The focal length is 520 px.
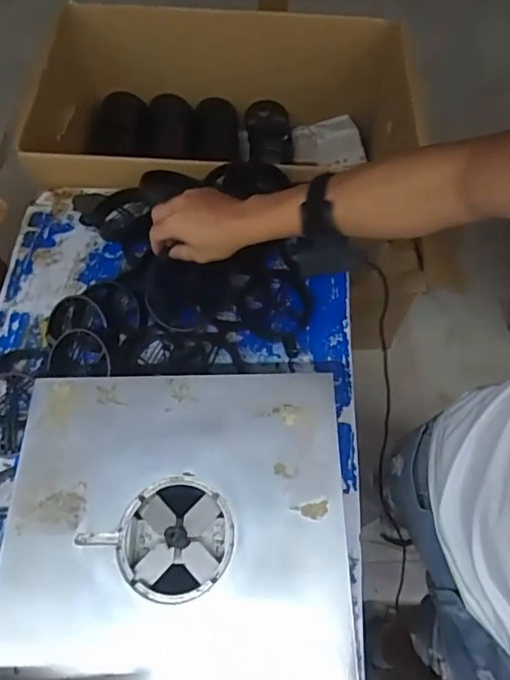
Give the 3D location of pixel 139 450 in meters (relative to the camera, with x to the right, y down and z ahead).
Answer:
(-0.109, 0.104, 0.505)

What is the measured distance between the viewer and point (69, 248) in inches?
30.97

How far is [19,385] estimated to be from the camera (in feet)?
2.236

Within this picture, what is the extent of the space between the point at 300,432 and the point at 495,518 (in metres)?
0.181

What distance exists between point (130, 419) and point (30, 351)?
27.3 cm

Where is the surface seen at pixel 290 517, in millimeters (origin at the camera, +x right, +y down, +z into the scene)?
(32, 158, 475)

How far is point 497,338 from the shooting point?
1.538 meters

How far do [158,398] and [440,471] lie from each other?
29.5 cm

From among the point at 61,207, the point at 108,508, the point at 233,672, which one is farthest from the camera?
the point at 61,207

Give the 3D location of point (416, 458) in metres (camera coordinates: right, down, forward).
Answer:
(0.191, 0.139, 0.619)

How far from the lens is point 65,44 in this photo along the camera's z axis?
1147 mm

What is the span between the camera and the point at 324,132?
46.25 inches

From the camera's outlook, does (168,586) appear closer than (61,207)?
Yes

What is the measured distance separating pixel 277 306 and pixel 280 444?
27.2 cm

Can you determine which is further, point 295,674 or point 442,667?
point 442,667

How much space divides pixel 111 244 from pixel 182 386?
1.140ft

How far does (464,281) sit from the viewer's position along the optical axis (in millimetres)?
1409

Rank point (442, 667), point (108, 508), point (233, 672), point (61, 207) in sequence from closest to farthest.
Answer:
point (233, 672), point (108, 508), point (442, 667), point (61, 207)

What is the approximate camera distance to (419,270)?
1.210 metres

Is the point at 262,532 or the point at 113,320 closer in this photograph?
the point at 262,532

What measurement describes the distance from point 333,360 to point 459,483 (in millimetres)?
262

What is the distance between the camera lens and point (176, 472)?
49.5cm

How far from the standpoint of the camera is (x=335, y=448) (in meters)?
0.493
